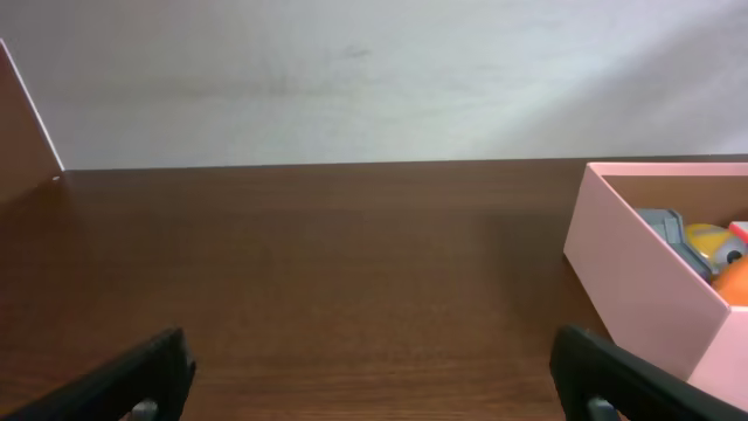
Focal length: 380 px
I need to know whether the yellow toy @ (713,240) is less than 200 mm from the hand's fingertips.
No.
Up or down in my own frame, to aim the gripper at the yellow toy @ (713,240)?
Down.
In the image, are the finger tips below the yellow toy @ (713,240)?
Yes.
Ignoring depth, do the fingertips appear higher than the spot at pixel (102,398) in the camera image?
Yes.
